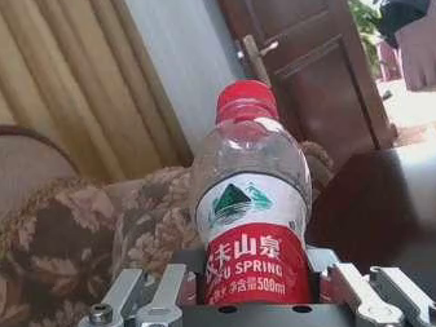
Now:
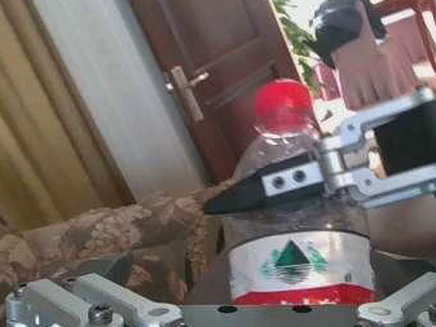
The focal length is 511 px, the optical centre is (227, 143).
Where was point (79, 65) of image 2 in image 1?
[151, 31]
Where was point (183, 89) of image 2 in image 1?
[253, 58]
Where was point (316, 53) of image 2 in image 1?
[379, 31]
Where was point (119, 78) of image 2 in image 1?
[190, 45]
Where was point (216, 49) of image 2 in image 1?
[287, 20]
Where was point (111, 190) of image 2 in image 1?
[173, 157]
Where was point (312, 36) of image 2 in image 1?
[376, 13]
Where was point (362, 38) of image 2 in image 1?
[429, 17]
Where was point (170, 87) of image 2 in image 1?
[240, 55]
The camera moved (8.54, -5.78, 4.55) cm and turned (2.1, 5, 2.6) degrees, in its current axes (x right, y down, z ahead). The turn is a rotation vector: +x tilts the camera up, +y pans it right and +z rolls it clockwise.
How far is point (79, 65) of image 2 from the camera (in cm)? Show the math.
Match in image 1: (151, 31)
Lens distortion: small
Without the rotation = (151, 31) rotated by (-2.1, -5, -2.6) degrees = (101, 53)
Parallax in x = 101 - 79 = 22 px
Pixels from centre = 101 - 227 = -126 px
Depth = (focal length × move right - pixels from centre × move ahead) / parallax = (511 × 8.54 - (-126) × 4.55) / 22 = (4363.94 - (-573.3)) / 22 = 4937.24 / 22 = 224.4 cm
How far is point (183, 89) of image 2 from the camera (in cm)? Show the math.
Match in image 1: (253, 58)
Lens distortion: small
Without the rotation = (253, 58) rotated by (-2.1, -5, -2.6) degrees = (205, 77)
Parallax in x = 205 - 183 = 22 px
Pixels from centre = 205 - 227 = -22 px
Depth = (focal length × move right - pixels from centre × move ahead) / parallax = (511 × 8.54 - (-22) × 4.55) / 22 = (4363.94 - (-100.1)) / 22 = 4464.04 / 22 = 202.9 cm
